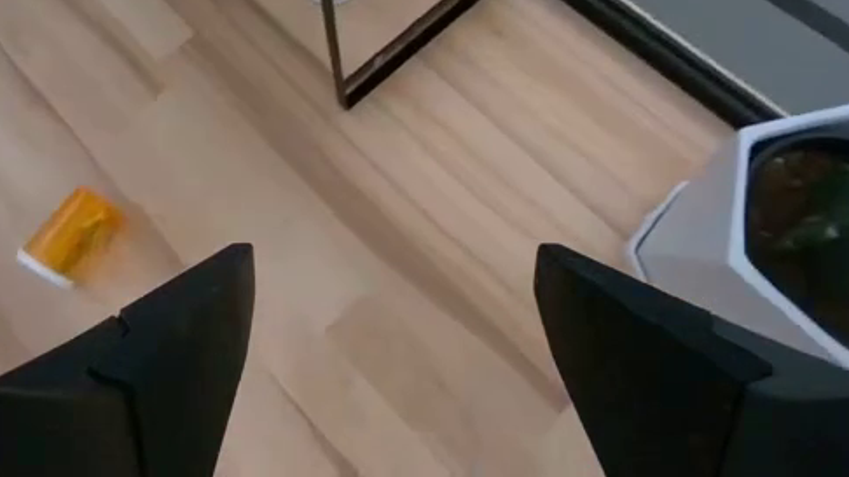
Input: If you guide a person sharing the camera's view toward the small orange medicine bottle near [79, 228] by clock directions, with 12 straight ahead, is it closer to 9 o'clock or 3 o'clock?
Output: 9 o'clock
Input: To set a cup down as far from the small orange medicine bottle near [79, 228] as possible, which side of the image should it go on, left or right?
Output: right
